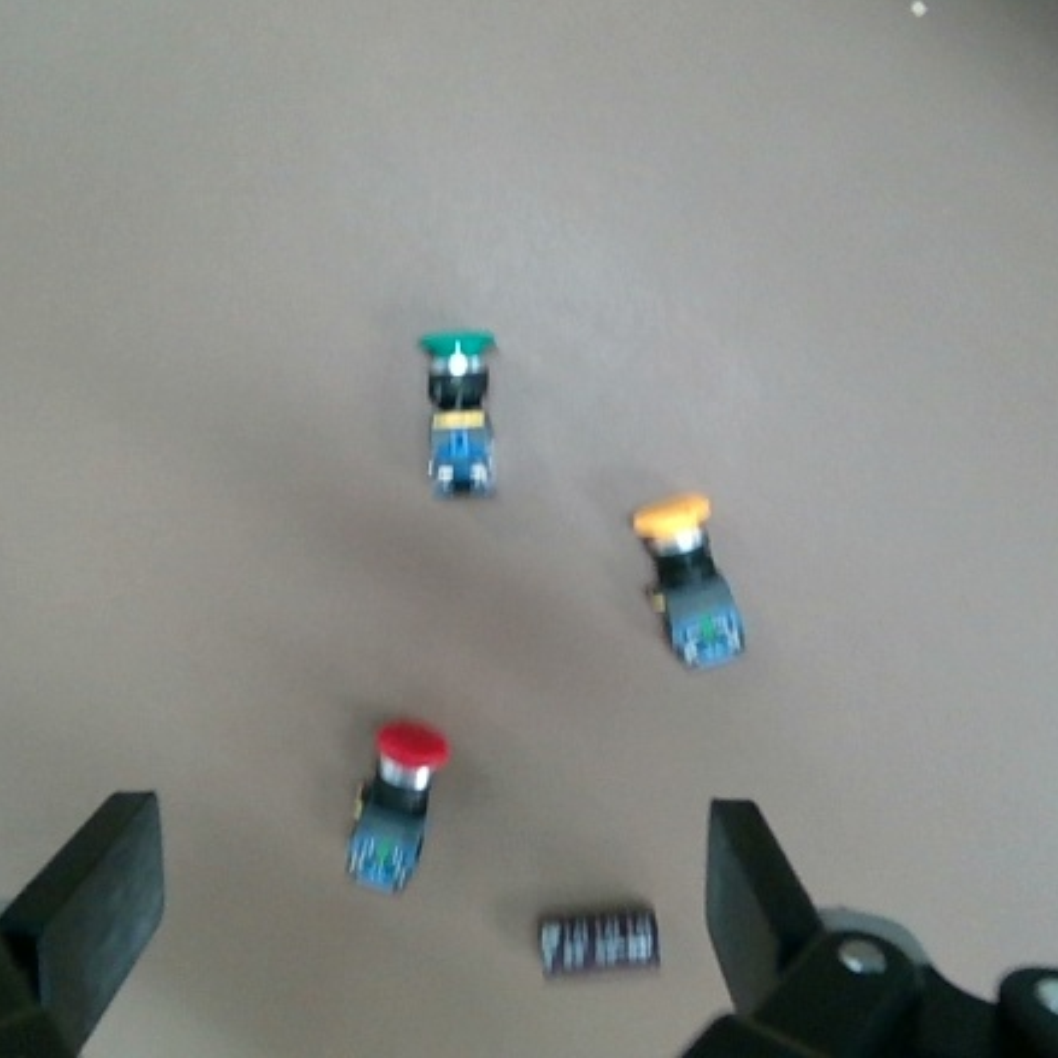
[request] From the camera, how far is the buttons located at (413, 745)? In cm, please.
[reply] 47.6
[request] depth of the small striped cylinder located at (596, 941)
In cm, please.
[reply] 48.2
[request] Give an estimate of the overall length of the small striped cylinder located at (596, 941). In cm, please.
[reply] 6.3
